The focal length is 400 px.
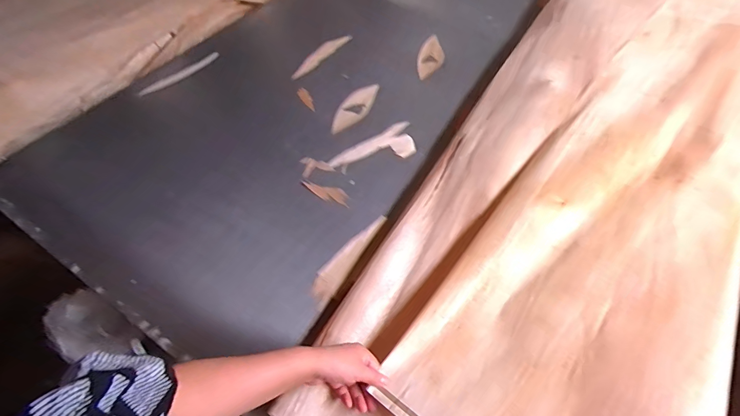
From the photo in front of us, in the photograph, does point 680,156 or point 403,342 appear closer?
point 403,342

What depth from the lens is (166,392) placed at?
0.35m

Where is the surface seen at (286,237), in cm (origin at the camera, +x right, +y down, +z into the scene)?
(-17.0, 6.0, 81.2)

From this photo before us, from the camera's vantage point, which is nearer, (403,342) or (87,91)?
(403,342)

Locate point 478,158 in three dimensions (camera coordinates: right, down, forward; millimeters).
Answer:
(241, -110, 879)

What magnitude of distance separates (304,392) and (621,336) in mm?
448

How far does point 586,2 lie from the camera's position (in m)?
1.25

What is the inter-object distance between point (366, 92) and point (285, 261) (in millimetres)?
602

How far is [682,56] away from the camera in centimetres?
100.7

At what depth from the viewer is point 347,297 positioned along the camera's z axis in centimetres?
68.6

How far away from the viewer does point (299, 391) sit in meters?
0.58

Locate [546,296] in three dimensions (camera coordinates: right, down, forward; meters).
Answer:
(0.271, 0.137, 0.611)

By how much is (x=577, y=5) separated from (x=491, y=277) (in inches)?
41.79

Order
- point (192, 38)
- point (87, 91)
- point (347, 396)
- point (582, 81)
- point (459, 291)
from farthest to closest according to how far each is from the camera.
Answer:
point (192, 38) > point (87, 91) > point (582, 81) > point (459, 291) > point (347, 396)

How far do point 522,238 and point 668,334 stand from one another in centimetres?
24.1

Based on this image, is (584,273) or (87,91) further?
(87,91)

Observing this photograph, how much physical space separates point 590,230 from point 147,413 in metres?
0.68

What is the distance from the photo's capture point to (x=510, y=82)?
104.4cm

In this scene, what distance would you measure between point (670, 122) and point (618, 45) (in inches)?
13.53

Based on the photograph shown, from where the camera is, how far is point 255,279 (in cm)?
76.6

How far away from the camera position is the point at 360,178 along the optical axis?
91.9 centimetres

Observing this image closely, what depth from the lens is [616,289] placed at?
588 mm

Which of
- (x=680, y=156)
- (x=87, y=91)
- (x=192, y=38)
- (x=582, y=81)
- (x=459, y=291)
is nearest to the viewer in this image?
(x=459, y=291)
